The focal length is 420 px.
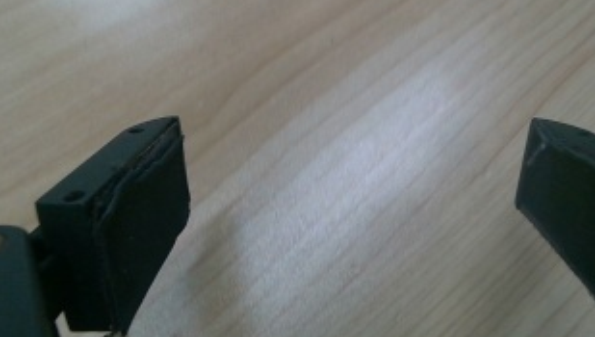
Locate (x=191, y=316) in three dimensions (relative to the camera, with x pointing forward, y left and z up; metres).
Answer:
(0.115, 0.028, -0.039)

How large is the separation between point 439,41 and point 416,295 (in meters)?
0.090

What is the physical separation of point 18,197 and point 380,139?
112 mm

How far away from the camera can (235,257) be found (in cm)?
12.0

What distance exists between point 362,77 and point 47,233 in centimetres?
10.6

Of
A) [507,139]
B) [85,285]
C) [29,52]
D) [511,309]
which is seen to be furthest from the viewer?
[29,52]

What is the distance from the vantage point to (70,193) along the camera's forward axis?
0.067 meters

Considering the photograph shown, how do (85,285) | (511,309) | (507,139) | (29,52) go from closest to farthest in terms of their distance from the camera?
(85,285) → (511,309) → (507,139) → (29,52)

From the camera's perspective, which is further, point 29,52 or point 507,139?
point 29,52

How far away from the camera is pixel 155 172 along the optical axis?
8.1cm

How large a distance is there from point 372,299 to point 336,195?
0.031 metres

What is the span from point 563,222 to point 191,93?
0.379 feet

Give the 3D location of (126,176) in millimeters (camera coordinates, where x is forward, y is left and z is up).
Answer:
(73, 29, -1)

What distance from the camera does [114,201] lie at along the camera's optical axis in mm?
69

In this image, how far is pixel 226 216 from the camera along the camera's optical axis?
0.125m

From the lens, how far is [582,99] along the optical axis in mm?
134

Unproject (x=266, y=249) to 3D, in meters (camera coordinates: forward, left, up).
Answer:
(0.121, 0.008, -0.023)

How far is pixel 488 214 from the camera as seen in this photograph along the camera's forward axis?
0.120 metres

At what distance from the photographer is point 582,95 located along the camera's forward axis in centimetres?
13.5

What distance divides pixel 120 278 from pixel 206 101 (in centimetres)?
8.2

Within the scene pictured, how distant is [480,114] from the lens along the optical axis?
0.134 meters

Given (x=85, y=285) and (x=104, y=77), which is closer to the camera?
(x=85, y=285)

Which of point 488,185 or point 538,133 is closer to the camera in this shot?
point 538,133
